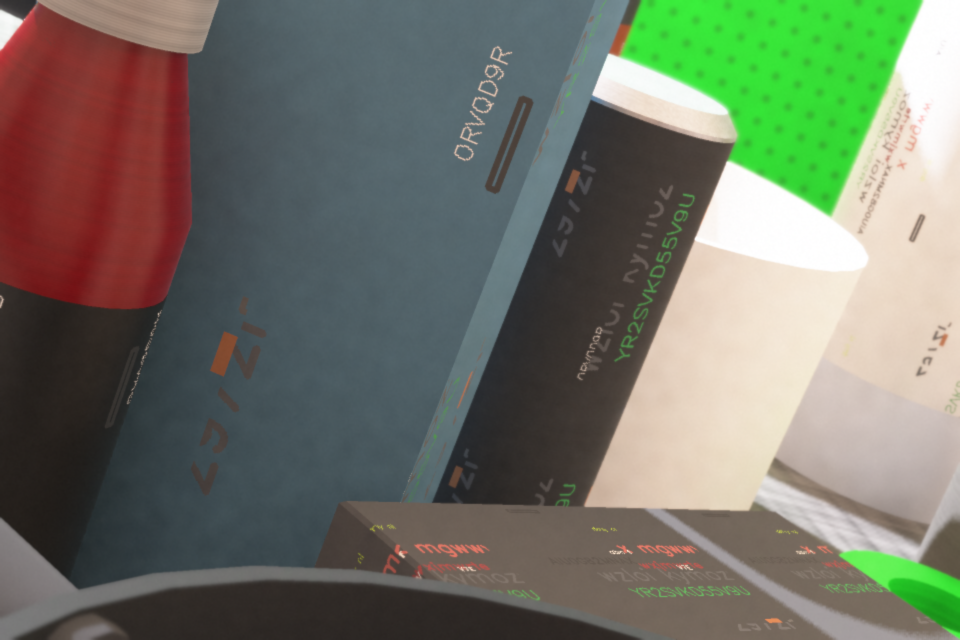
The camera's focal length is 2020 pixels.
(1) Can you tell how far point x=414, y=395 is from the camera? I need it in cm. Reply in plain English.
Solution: 36.7 centimeters, roughly.
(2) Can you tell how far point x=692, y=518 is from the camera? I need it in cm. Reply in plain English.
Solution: 40.6 centimeters, roughly.
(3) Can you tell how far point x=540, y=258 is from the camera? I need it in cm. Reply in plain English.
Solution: 43.2 centimeters, roughly.
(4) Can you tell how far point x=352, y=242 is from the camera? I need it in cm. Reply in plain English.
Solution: 36.3 centimeters, roughly.
